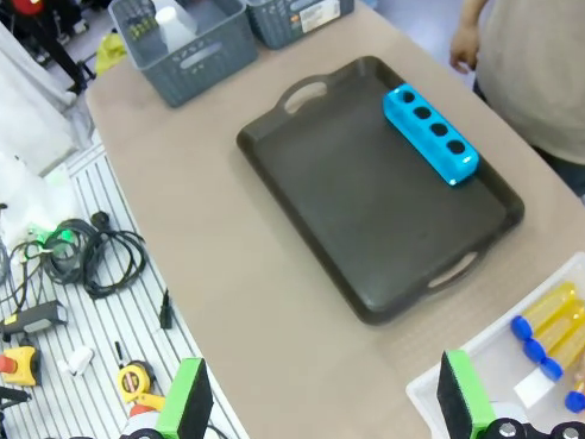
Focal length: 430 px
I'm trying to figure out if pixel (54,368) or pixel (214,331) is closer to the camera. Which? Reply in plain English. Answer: It looks like pixel (214,331) is nearer.
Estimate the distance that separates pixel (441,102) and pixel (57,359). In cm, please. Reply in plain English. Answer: They're about 91 centimetres apart.
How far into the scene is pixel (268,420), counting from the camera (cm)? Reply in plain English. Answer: The depth is 54 centimetres.
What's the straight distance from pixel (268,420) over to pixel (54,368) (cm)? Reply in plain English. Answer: About 54 centimetres apart.
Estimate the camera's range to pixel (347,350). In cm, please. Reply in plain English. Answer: Around 55 centimetres.
